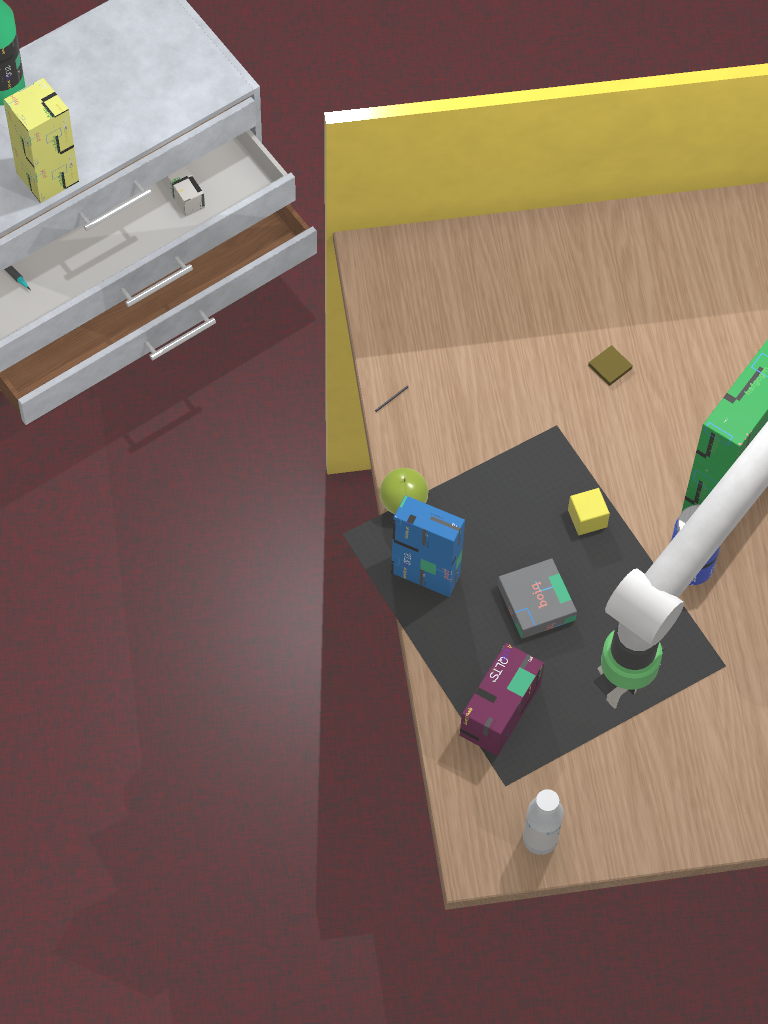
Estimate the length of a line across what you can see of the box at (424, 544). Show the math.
Actual span ~ 9.9 cm
Opposite edges: (393, 532), (460, 559)
Span in the image = sqrt((460 - 393)**2 + (559 - 532)**2) = 72 px
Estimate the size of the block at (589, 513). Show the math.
Actual span ~ 5.7 cm
Opposite edges: (582, 492), (595, 530)
Span in the image = sqrt((595 - 582)**2 + (530 - 492)**2) = 40 px
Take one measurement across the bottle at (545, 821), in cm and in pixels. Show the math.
Actual span ~ 4.4 cm
Opposite edges: (526, 818), (560, 825)
Span in the image = sqrt((560 - 526)**2 + (825 - 818)**2) = 35 px
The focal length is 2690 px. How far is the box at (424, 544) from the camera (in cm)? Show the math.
Distance = focal length * actual span / span in the image = 2690 * 9.9 / 72 = 369.9 cm
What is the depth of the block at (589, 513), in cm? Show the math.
Distance = focal length * actual span / span in the image = 2690 * 5.7 / 40 = 383.3 cm
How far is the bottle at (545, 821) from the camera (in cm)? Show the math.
Distance = focal length * actual span / span in the image = 2690 * 4.4 / 35 = 338.2 cm
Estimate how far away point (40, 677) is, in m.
4.538
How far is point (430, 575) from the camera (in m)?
3.740
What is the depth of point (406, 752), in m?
4.485
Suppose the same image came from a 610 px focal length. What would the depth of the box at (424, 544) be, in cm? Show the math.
Distance = focal length * actual span / span in the image = 610 * 9.9 / 72 = 83.9 cm
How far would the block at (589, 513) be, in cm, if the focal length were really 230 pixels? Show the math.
Distance = focal length * actual span / span in the image = 230 * 5.7 / 40 = 32.8 cm
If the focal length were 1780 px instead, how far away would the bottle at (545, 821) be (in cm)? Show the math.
Distance = focal length * actual span / span in the image = 1780 * 4.4 / 35 = 223.8 cm
